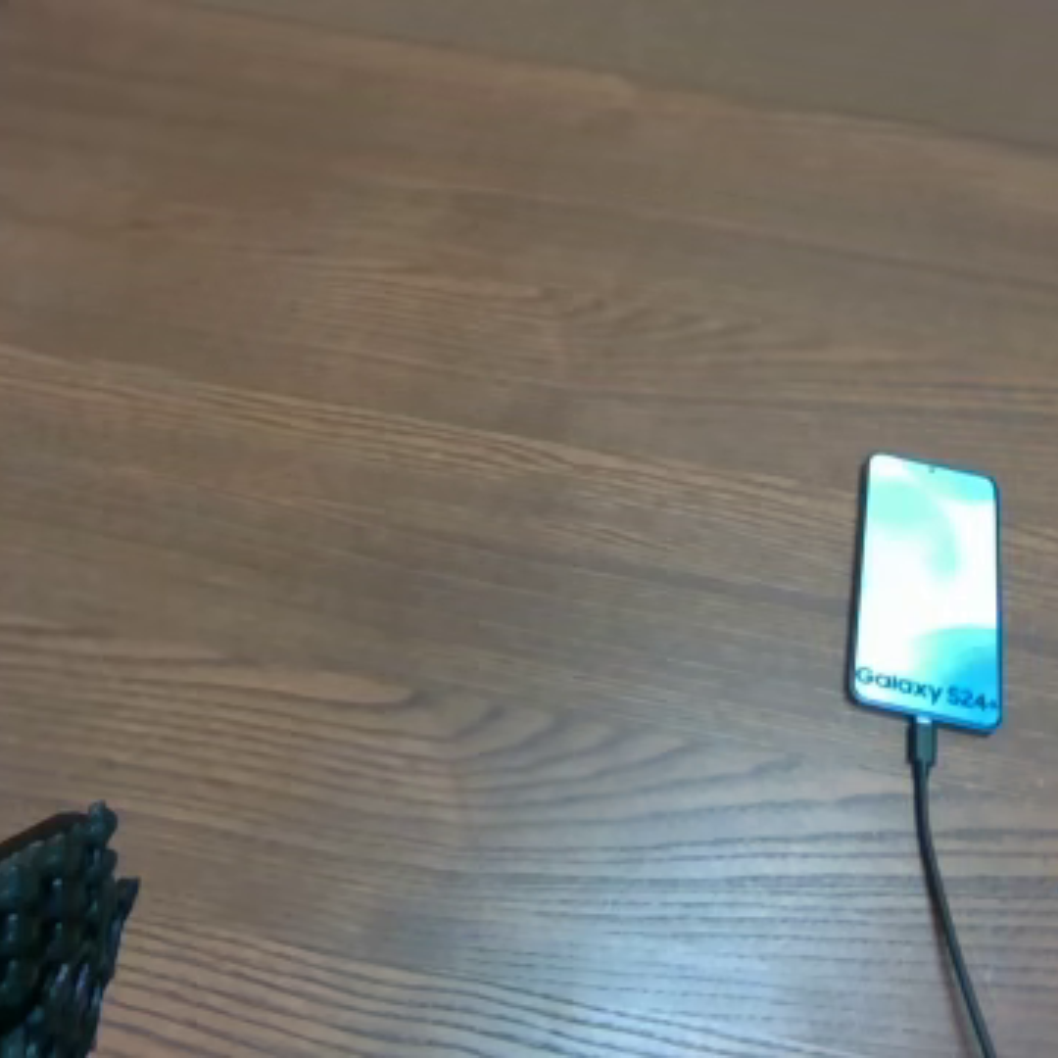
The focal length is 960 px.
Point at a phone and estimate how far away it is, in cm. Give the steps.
Location: (930, 630)
Endpoints: (856, 592), (1000, 592)
Span in pixels = 1000 − 856 = 144 px
True span ≈ 7.8 cm
Depth = focal length × true span / span in pixels = 960 × 7.8 / 144 = 52.0 cm
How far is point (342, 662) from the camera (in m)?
0.459
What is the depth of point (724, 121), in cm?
72.4
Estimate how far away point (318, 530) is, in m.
0.498
